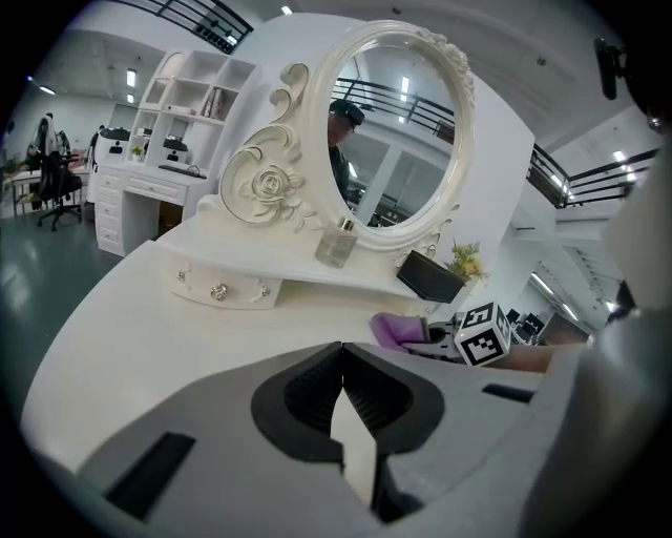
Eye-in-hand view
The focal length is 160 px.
Q1. For my depth test, please say which of pixel (362, 231) and pixel (276, 184) is the farther object. Format: JSON
A1. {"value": "pixel (362, 231)"}

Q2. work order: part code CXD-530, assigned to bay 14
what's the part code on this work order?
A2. The part code is CXD-530.

Q3. Which is closer: pixel (302, 187), pixel (213, 299)? Format: JSON
A3. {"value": "pixel (213, 299)"}

Q4. What is the distance between the camera and pixel (394, 188), in cm? Format: JSON
A4. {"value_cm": 278.2}

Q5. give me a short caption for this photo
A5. A gripper reaches over a white vanity table with an ornate mirror.

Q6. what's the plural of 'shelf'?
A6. The plural of 'shelf' is 'shelves'.

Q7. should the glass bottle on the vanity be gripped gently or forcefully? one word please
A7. gently

Q8. I'd like the distance from the camera to the point at (396, 329). Report lengths in cm. Format: JSON
A8. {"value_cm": 30.7}

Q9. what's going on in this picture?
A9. A fisheye view over a gripper's dark jaws shows a white vanity with a carved mirror, a glass bottle, a dark box and a small plant, in a large room with railings up above.

